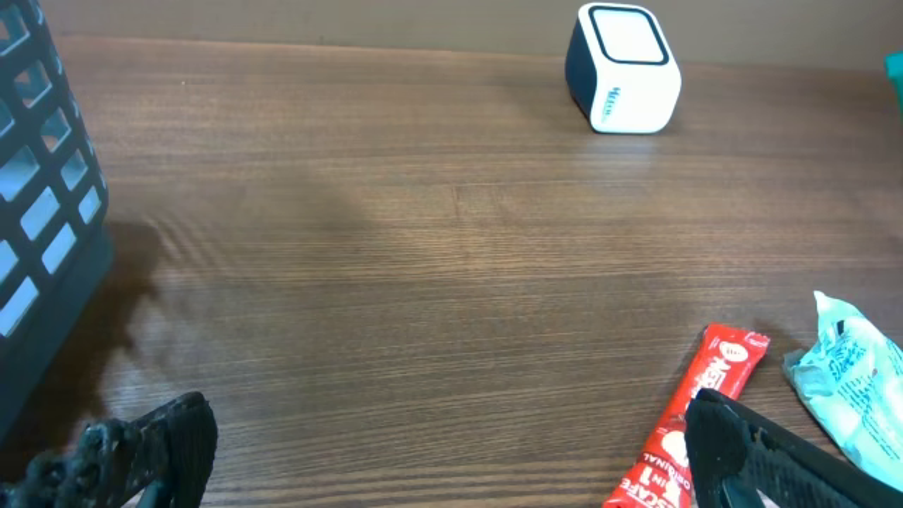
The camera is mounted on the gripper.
Question: what sideways move puts the gripper in line with the small white scanner?
Answer: right by 159 mm

Question: What is the remaining forward travel for the fingers to reach the small white scanner?
Answer: 393 mm

Question: Am I supposed to move up or down in my camera frame to point at the small white scanner?
Answer: up

